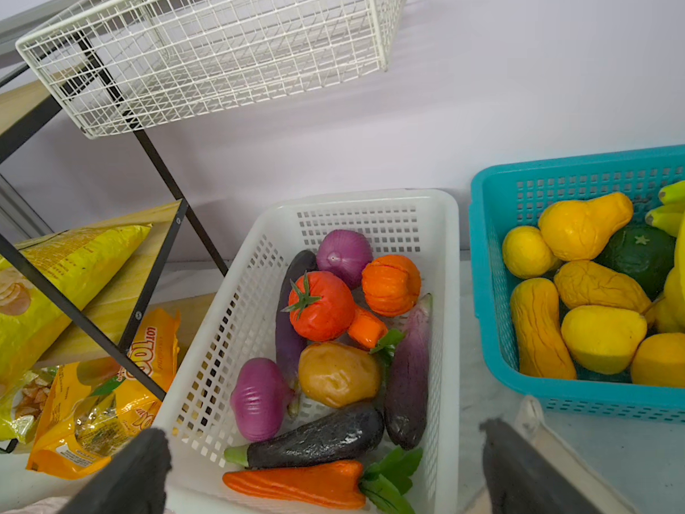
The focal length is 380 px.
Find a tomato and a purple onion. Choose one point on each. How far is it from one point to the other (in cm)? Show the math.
Tomato: pixel (320, 310), depth ~ 40.7 cm
Purple onion: pixel (263, 395), depth ~ 37.8 cm
Difference across the image ~ 9.2 cm
Depth difference = 40.7 - 37.8 = 2.9 cm
Total distance = sqrt(difference across the image**2 + depth difference**2) = sqrt(9.2**2 + 2.9**2) = 9.6 cm
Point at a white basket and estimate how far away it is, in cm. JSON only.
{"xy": [407, 222], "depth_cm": 48.5}
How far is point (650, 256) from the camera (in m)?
0.376
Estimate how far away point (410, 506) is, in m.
0.292
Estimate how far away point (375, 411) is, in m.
0.358
